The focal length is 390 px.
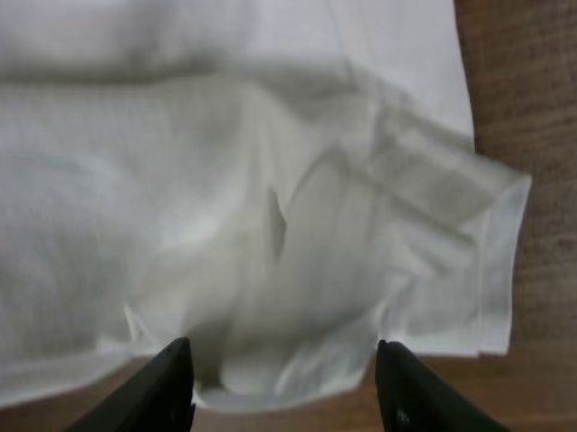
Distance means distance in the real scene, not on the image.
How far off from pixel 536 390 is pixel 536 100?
0.291 feet

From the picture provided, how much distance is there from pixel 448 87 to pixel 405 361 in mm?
63

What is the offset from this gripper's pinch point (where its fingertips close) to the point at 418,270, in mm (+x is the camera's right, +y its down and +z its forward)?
(36, -19, 15)

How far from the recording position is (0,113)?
0.115 meters

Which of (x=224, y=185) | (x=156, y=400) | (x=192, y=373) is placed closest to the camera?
(x=156, y=400)

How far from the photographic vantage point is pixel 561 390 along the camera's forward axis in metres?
0.118

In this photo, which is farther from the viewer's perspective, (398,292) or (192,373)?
(398,292)

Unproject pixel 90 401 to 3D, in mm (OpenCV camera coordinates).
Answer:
(-78, 73, 153)

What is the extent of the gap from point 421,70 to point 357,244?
0.160 ft

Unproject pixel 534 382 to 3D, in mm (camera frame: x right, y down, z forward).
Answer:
(76, 51, 118)

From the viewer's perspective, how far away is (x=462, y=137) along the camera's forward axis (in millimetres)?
95

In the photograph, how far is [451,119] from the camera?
9.4 cm

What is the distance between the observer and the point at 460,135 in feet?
0.312

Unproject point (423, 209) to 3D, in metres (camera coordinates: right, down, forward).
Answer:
(0.037, -0.002, 0.105)

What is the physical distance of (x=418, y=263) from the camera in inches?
4.31

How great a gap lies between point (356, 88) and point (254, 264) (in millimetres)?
59

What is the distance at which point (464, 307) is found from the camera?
0.111 metres

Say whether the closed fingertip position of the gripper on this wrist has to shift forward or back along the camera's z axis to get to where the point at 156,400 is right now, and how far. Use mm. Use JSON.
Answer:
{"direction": "back", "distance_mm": 27}

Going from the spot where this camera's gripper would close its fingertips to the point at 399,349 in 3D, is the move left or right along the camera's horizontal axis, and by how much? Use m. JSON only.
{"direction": "right", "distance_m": 0.023}

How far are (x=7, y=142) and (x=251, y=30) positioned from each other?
83mm

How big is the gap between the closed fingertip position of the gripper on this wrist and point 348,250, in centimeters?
3.5

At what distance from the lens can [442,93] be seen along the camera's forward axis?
0.301ft

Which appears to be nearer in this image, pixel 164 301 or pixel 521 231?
pixel 521 231

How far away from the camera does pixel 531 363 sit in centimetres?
11.6

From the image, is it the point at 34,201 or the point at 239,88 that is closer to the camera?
the point at 239,88

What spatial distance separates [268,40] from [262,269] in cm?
6.4

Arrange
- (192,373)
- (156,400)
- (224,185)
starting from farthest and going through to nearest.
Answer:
(224,185)
(192,373)
(156,400)
